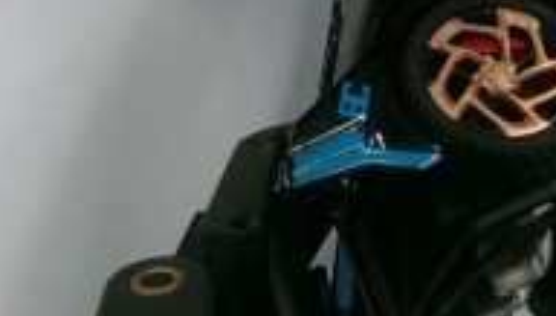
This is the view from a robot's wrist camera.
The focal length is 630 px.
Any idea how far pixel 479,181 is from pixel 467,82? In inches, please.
0.5in

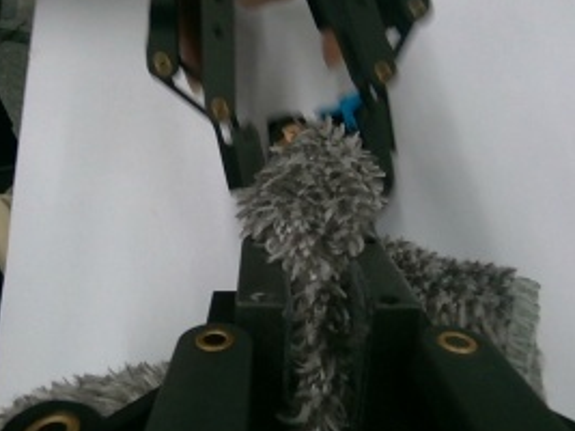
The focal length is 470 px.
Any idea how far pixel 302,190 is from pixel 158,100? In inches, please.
6.3in

